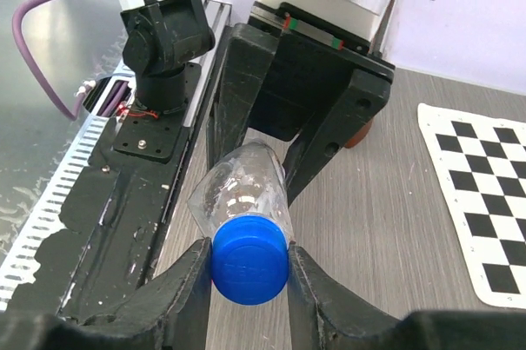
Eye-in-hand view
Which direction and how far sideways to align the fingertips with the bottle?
left by 5 millimeters
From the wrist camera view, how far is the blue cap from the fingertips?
17 millimeters
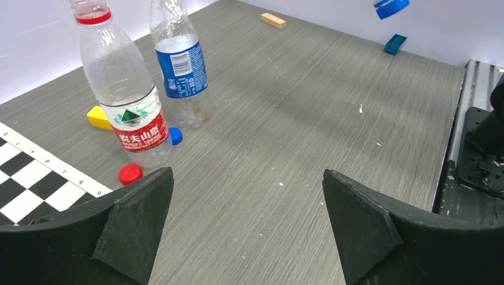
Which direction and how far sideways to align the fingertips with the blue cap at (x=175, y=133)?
left by 119 millimeters
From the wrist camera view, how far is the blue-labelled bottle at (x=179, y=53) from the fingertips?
251 millimeters
